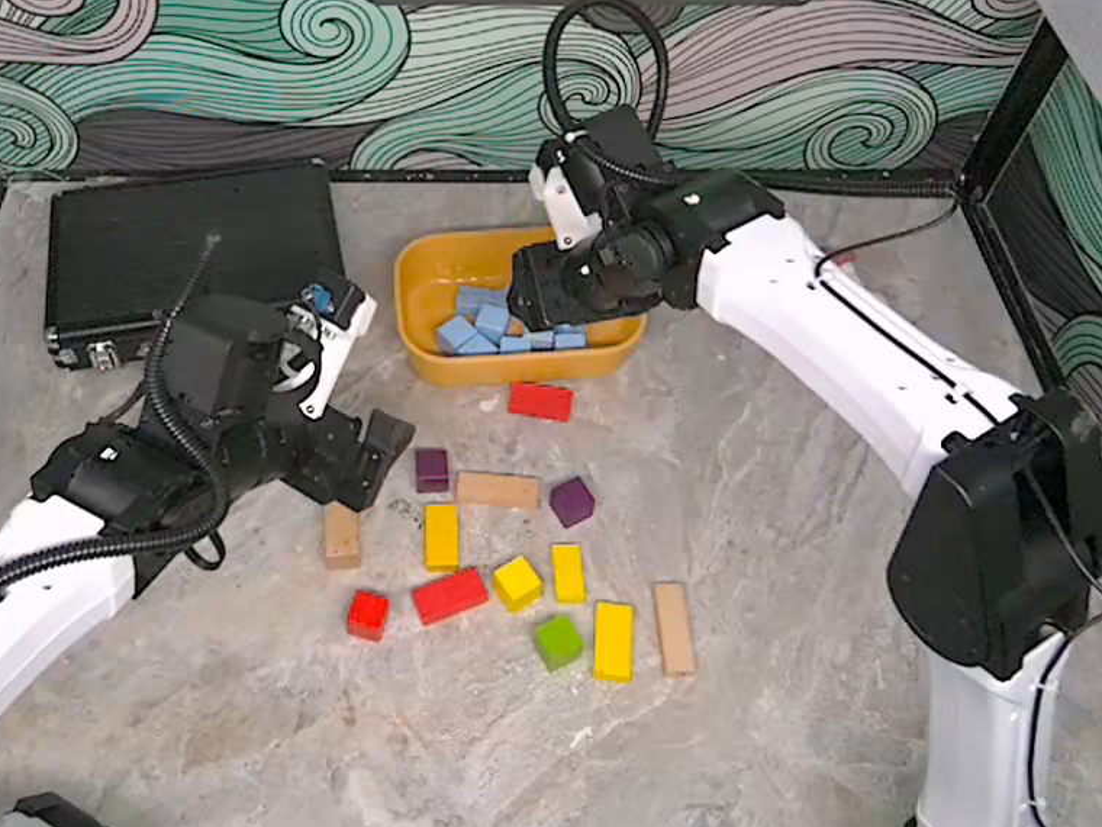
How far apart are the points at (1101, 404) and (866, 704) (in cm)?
44.2
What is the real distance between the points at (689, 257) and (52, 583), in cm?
39.1
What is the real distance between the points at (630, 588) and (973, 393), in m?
0.457
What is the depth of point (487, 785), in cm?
81.6
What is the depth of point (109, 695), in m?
0.859
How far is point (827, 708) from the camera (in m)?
0.852
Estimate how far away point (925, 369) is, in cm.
54.3
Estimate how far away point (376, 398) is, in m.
1.047
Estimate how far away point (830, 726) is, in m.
0.844
